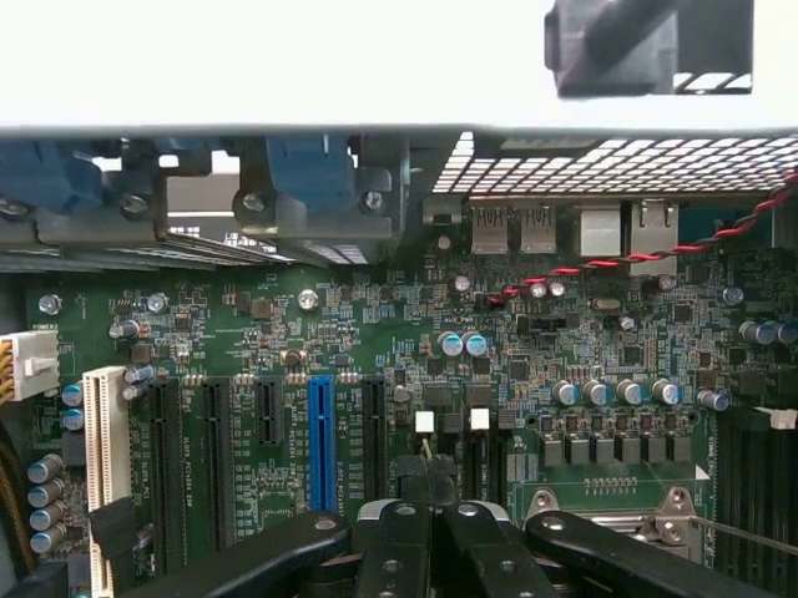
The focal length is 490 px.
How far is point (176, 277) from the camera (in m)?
0.191
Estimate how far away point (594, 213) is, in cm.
16.6
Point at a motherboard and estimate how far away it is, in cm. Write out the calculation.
Position in the image: (287, 391)
Edges: (36, 431), (781, 393)
Apparent size = √((781 - 36)² + (431 - 393)²) = 746 px
True size ≈ 29.9 cm
Distance = focal length · true size / apparent size = 490 · 29.9 / 746 = 19.6 cm
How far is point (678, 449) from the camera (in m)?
0.191
